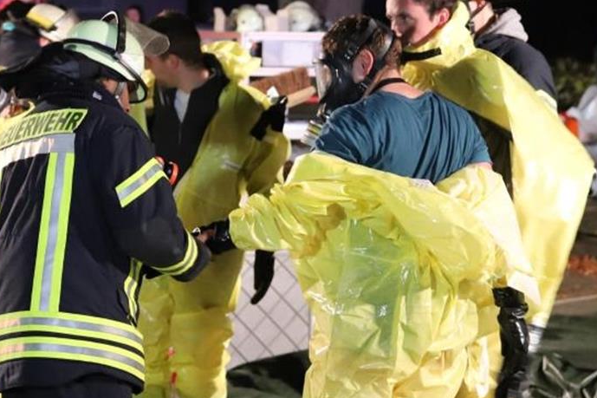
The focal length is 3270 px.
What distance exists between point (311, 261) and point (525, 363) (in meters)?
0.97

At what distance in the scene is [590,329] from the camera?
21258 millimetres

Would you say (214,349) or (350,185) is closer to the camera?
(350,185)

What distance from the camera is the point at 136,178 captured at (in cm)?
1001

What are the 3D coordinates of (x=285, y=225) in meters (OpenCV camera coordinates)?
(-0.04, 0.08, 10.23)

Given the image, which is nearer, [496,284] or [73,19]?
[496,284]

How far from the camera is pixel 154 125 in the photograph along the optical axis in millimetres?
13780

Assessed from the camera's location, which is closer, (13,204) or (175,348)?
(13,204)

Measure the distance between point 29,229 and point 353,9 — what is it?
3298 cm

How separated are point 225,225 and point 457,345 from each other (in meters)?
1.51

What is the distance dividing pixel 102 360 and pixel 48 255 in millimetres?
359

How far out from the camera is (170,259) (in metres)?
10.2

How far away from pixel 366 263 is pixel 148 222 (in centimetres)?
72

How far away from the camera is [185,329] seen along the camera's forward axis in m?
13.3

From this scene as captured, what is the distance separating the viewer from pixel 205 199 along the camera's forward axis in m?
13.6

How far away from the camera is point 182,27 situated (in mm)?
13402

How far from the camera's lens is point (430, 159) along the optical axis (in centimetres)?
1041

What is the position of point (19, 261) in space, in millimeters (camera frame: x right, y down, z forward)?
(-857, 192, 10030)

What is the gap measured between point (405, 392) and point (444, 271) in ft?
1.35

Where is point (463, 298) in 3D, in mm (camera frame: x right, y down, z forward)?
(528, 318, 10430)

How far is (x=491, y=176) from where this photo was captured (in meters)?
10.5
